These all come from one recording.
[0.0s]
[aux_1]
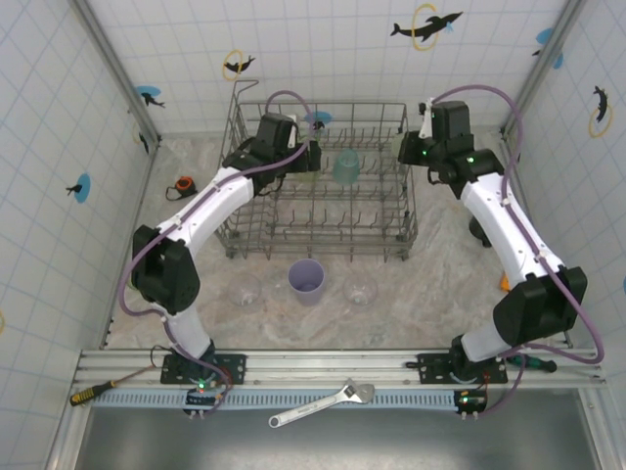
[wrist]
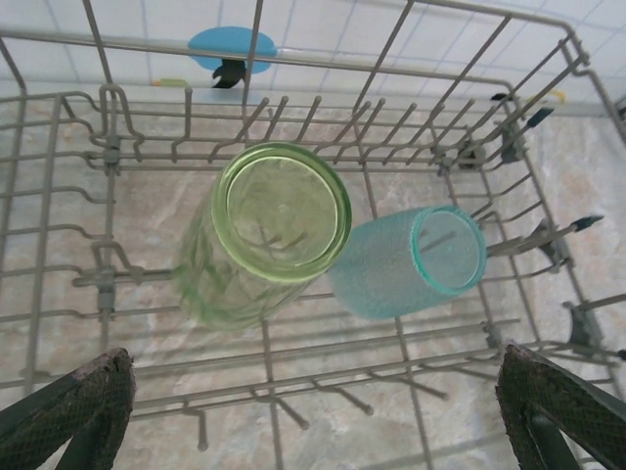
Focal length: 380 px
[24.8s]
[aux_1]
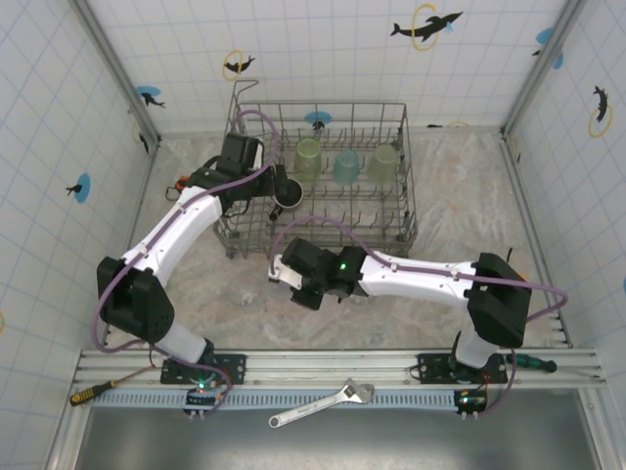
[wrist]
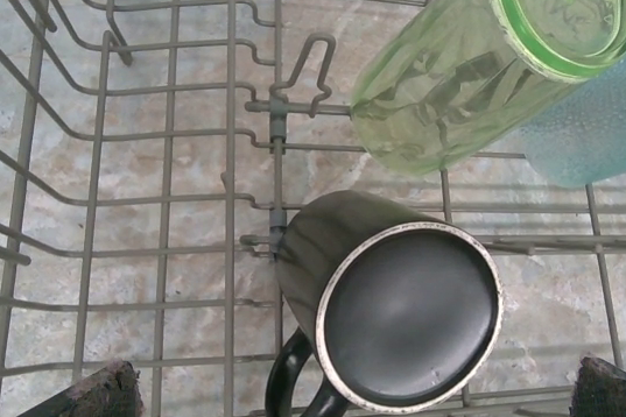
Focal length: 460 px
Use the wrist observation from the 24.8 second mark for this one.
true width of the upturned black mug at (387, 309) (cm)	8.5
